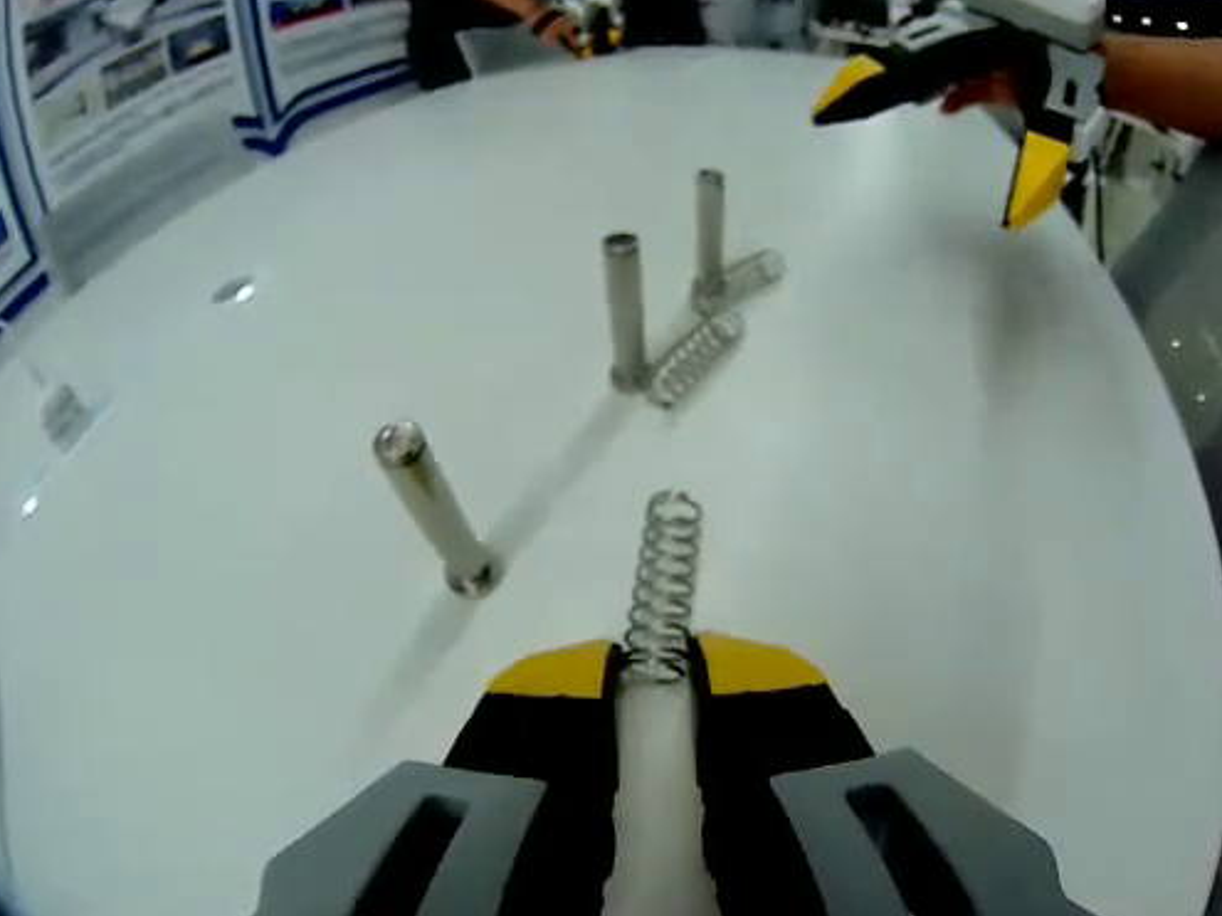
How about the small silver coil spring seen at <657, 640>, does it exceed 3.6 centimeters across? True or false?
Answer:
False
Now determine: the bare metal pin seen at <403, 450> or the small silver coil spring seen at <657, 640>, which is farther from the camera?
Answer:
small silver coil spring
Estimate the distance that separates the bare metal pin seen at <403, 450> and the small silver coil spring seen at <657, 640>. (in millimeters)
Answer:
77
